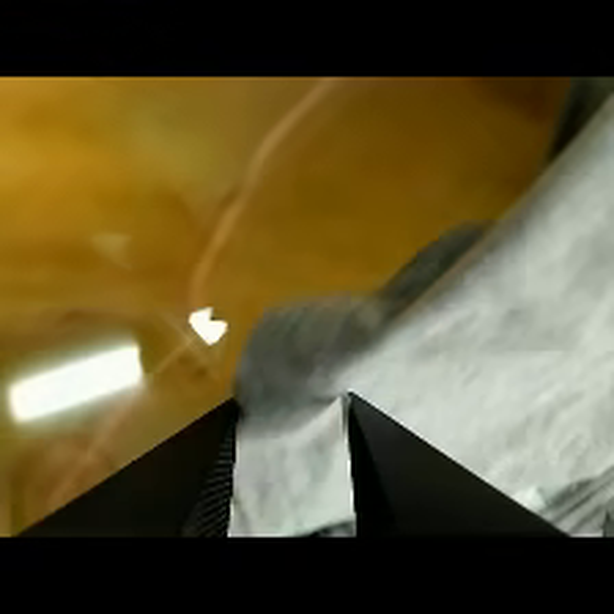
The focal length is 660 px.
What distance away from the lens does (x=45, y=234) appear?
153mm

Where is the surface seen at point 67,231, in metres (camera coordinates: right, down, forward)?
(-0.052, -0.020, 0.155)

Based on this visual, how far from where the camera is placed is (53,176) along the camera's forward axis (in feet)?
0.48

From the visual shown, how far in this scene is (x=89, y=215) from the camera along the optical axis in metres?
0.16

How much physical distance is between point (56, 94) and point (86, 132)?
11 millimetres

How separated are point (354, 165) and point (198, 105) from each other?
5.5cm

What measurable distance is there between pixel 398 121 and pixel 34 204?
0.10 metres

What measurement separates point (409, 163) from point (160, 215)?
0.08 m

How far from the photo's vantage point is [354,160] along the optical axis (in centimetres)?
19.0

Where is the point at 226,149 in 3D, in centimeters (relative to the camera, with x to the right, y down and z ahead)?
(-1.5, -4.2, 16.5)

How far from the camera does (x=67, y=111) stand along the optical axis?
139 mm

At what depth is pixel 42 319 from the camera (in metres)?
0.17

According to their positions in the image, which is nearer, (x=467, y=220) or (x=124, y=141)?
(x=124, y=141)

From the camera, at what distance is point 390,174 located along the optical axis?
201 mm

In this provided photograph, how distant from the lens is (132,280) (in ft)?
0.57

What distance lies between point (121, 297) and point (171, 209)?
27 mm

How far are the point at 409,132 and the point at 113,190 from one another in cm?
9.1

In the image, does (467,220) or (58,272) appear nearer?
(58,272)

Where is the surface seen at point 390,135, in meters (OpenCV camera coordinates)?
(0.030, -0.053, 0.192)

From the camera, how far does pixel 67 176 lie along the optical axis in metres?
0.15

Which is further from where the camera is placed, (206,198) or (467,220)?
(467,220)
